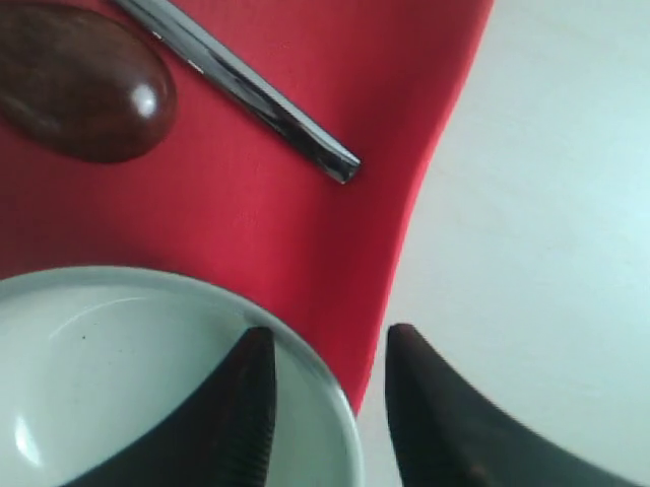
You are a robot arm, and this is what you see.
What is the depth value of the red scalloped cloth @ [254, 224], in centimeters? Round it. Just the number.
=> 16
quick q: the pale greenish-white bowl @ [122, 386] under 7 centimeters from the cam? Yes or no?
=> no
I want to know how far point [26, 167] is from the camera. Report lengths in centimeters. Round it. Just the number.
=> 15
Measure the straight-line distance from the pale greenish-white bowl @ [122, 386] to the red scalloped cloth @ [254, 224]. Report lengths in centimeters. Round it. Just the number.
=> 7
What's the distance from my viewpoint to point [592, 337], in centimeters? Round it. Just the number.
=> 20
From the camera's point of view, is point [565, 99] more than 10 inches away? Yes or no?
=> no
